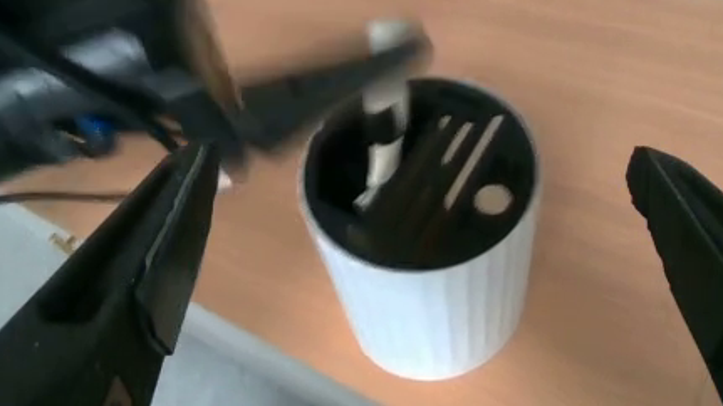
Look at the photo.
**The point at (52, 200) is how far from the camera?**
roughly 67.1 cm

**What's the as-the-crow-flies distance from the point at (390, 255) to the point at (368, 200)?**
roughly 4.2 cm

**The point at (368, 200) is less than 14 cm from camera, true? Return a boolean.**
false

